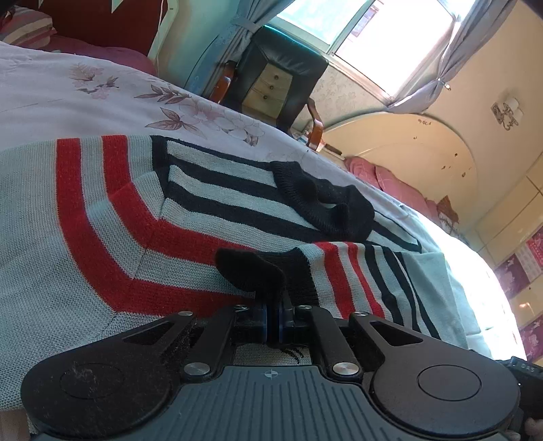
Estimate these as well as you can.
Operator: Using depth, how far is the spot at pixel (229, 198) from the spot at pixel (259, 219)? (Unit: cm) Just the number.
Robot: 2.9
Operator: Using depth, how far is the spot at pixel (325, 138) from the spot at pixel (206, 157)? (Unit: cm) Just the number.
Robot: 149.2
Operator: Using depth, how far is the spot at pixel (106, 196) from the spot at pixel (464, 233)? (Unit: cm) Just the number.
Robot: 315.2
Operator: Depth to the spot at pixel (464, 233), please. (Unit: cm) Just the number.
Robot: 228.5
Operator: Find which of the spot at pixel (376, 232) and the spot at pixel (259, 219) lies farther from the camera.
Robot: spot at pixel (376, 232)
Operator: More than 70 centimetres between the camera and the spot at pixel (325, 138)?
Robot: Yep
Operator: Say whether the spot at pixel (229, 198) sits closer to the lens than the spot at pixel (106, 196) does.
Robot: Nope
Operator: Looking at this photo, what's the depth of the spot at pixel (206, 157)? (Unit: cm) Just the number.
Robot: 21.1
